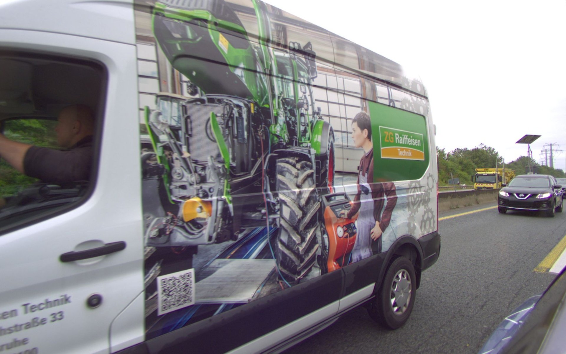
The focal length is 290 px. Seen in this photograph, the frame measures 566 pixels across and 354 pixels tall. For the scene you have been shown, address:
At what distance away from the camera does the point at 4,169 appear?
1.10 metres

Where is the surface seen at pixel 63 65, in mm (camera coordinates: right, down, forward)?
(-1009, -485, 1366)

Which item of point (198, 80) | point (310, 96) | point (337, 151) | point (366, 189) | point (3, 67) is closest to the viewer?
point (3, 67)

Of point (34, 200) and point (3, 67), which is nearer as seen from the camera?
point (3, 67)

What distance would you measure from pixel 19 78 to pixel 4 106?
11.1 inches

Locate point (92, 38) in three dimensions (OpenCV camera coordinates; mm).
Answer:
(-796, -554, 1246)

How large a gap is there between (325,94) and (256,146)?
758mm

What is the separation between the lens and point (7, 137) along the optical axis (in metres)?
1.11

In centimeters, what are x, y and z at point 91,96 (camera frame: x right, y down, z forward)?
(-84, -33, 131)

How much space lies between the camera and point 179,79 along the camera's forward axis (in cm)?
141

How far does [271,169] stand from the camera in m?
1.89

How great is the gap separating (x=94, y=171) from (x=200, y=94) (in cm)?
59

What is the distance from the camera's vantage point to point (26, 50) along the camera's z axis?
3.83ft

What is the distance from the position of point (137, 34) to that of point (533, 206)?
587 inches

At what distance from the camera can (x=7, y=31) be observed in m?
1.13

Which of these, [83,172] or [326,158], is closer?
[83,172]

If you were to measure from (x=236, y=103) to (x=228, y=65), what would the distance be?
0.20m

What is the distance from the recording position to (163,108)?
1.30 m

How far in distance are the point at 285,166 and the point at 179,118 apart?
742 mm

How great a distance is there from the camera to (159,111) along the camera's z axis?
131cm

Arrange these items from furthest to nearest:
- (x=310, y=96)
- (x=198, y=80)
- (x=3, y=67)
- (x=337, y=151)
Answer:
1. (x=337, y=151)
2. (x=310, y=96)
3. (x=198, y=80)
4. (x=3, y=67)

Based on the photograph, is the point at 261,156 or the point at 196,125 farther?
the point at 261,156

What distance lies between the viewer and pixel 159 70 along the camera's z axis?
4.96 feet
